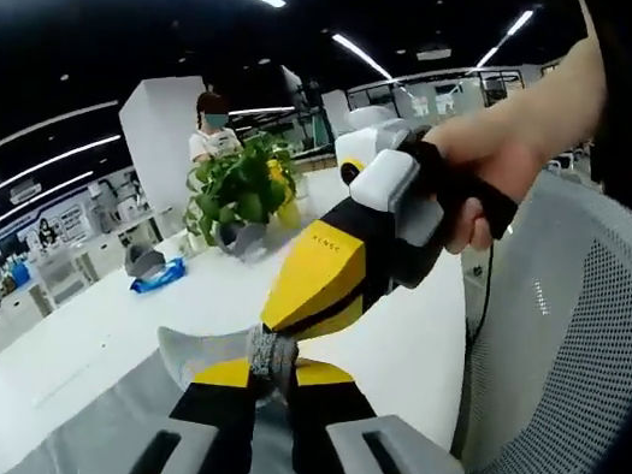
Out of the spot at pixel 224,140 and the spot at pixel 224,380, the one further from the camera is the spot at pixel 224,140.
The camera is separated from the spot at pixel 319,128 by 1.90 m.
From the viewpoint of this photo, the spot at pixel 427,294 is 0.35 m away.
